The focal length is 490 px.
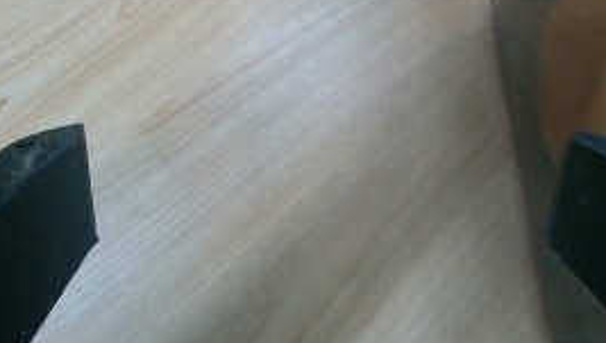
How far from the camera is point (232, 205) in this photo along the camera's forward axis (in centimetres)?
19.9

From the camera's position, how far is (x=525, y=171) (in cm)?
21.3

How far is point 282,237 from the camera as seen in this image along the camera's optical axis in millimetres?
196

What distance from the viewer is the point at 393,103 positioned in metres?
0.22

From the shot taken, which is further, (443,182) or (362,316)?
(443,182)

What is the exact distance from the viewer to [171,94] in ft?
0.70

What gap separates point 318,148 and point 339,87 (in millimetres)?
32

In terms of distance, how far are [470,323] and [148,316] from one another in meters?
0.12

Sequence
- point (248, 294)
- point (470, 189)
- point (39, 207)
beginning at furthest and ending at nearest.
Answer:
point (470, 189)
point (248, 294)
point (39, 207)

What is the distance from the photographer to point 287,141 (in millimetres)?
210

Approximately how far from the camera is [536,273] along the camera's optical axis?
19.8 centimetres

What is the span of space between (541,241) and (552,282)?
0.02 m

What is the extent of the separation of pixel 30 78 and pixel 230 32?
3.67 inches

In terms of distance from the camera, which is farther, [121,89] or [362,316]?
[121,89]

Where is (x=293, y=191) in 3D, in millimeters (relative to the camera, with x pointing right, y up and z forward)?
(-4, -8, 203)

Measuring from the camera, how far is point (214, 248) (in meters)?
0.19

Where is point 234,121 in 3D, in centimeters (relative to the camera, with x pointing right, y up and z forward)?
(-3.0, 2.2, 21.2)

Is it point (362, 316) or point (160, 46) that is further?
point (160, 46)

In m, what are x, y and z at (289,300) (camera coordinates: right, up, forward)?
(-0.005, -0.048, 0.188)

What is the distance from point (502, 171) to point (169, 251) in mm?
141

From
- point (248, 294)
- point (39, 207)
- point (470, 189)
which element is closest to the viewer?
point (39, 207)

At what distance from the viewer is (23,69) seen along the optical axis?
0.703 ft

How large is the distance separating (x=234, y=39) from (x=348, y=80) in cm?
5.7
